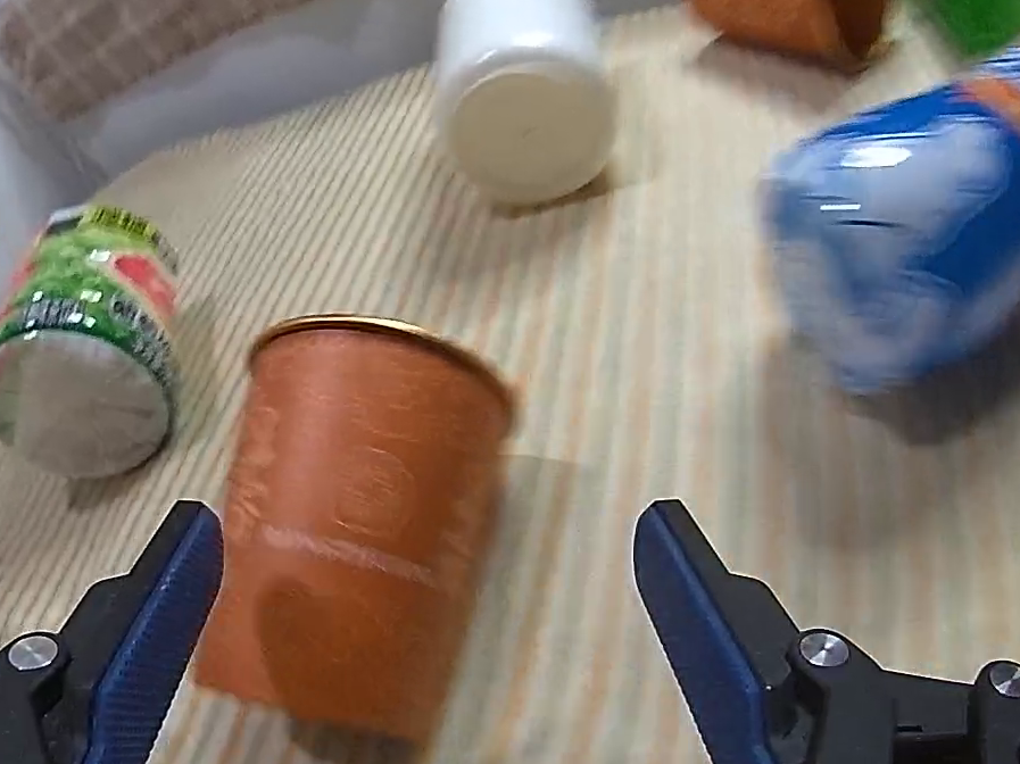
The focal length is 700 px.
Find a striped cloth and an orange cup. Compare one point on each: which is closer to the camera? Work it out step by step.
Striped cloth: pixel (671, 481), depth ~ 16.8 cm
Orange cup: pixel (356, 525), depth ~ 13.4 cm
Depths: 13.4 < 16.8
Closer to the camera: orange cup
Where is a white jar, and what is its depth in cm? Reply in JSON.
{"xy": [521, 93], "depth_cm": 23.0}
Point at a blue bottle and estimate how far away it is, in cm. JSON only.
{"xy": [955, 219], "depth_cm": 11.3}
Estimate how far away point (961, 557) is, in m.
0.117
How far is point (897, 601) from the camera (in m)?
0.119
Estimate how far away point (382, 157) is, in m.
0.353
